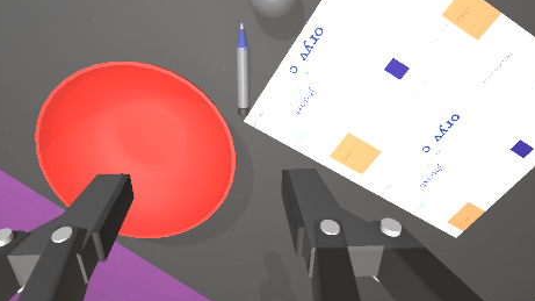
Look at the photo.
**Which lies nearer to the arm's fingertips, the marker or the bowl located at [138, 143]? Answer in JSON.**
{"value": "marker"}

**In the wrist camera image, what side-to-side and up-down translation aligns the tool tip with point [135, 206], in centimetres? Answer in JSON. Use signs: + is right and down.**
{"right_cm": -9.5, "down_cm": 15.6}

**Q: how far are the fingertips from the sheet of paper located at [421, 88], in centimetres? Answer in JSON.**
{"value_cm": 27.7}

**Determine if the end effector, advanced 39 centimeters along its pointing direction, would still be short of point [135, 206]. Answer in JSON.**
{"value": false}

